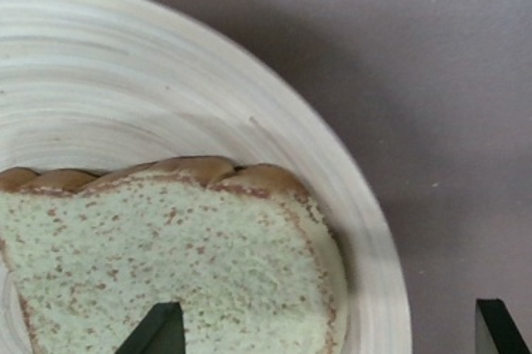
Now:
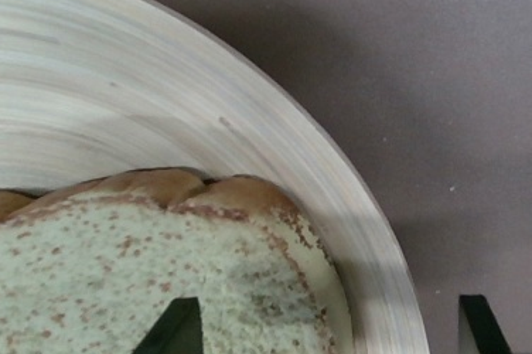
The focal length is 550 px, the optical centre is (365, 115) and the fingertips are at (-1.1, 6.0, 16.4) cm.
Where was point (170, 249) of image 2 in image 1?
[206, 219]
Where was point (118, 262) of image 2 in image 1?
[164, 229]
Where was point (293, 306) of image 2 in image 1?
[301, 268]
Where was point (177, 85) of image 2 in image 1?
[218, 90]
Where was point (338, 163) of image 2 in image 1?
[342, 157]
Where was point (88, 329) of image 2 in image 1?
[136, 283]
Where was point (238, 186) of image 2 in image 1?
[262, 171]
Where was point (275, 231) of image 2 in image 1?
[290, 207]
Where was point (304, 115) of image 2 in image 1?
[317, 117]
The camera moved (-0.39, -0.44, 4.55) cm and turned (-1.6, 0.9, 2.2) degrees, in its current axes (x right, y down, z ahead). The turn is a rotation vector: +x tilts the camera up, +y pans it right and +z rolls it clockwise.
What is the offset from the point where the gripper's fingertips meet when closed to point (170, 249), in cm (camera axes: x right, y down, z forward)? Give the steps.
In image 1: (206, 219)
Lens distortion: small
Without the rotation = (206, 219) rotated by (1.6, -0.9, -2.2) degrees = (201, 210)
Disparity in y = 210 - 249 = -39 px
Pixels from centre = 210 - 115 = 95 px
Depth = (focal length * move down - pixels from centre * move ahead) / disparity = (550 * (-0.44) - 95 * 4.55) / (-39) = (-242 - 432.25) / (-39) = -674.25 / (-39) = 17.3 cm
Right of the camera = (x - centre x) * depth / focal length = (170 - 365) * 17.3 / 550 = -6.1 cm
Down from the camera = (y - centre y) * depth / focal length = (249 - 115) * 17.3 / 550 = 4.2 cm
Offset = (right, down, depth) - fingertips = (-6.1, 4.2, 17.3) - (-1.1, 6.0, 16.4) = (-5.0, -1.8, 0.9) cm
Between the fingers? no
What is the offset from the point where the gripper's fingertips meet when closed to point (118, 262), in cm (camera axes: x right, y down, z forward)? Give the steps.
In image 1: (164, 229)
Lens distortion: small
Without the rotation = (164, 229) rotated by (1.6, -0.9, -2.2) degrees = (160, 221)
Disparity in x = 160 - 118 = 42 px
Pixels from centre = 160 - 365 = -205 px
Depth = (focal length * move right - pixels from centre * move ahead) / disparity = (550 * (-0.39) - (-205) * 4.55) / 42 = (-214.5 - (-932.75)) / 42 = 718.25 / 42 = 17.1 cm
Right of the camera = (x - centre x) * depth / focal length = (118 - 365) * 17.1 / 550 = -7.7 cm
Down from the camera = (y - centre y) * depth / focal length = (262 - 115) * 17.1 / 550 = 4.6 cm
Offset = (right, down, depth) - fingertips = (-7.7, 4.6, 17.1) - (-1.1, 6.0, 16.4) = (-6.6, -1.4, 0.7) cm
Between the fingers? no
